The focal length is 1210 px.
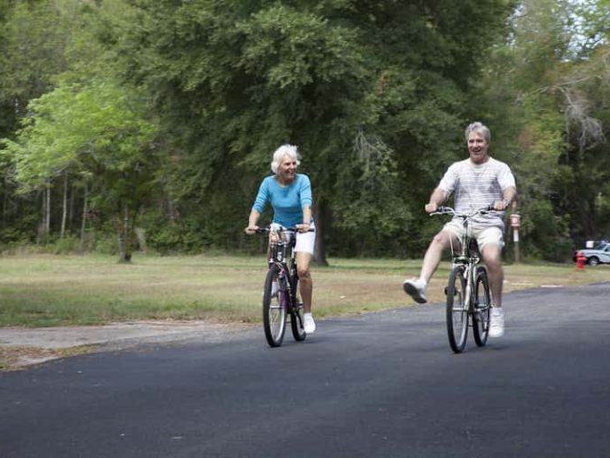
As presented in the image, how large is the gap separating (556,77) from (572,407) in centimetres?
5520

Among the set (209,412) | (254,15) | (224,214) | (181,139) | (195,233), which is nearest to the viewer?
(209,412)

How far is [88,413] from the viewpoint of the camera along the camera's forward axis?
7.24 metres

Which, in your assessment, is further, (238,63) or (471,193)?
(238,63)

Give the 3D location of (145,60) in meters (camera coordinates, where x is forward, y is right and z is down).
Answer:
(38.09, -5.04, -5.30)

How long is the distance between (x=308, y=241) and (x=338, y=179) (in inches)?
1041

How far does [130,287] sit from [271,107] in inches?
557

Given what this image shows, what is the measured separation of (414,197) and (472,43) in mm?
5750

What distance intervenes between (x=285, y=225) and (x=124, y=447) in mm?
5876

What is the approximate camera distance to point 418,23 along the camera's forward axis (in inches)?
1521

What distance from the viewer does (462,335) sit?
10.6m

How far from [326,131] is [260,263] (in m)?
12.1

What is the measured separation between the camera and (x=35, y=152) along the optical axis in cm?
4824

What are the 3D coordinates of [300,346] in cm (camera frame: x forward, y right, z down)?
(1154, -4, 112)

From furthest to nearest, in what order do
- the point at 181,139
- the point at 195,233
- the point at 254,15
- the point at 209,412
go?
the point at 195,233, the point at 181,139, the point at 254,15, the point at 209,412

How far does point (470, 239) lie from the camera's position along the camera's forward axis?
1097cm

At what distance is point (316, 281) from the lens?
97.8 feet

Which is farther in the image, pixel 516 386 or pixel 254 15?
pixel 254 15

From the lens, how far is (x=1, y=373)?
947cm

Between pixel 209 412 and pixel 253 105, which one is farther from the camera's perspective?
pixel 253 105

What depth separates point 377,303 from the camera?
20470 mm

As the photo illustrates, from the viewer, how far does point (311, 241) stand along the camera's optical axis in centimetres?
1169

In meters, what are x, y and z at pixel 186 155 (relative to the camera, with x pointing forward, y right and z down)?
(42.37, -4.16, -2.58)
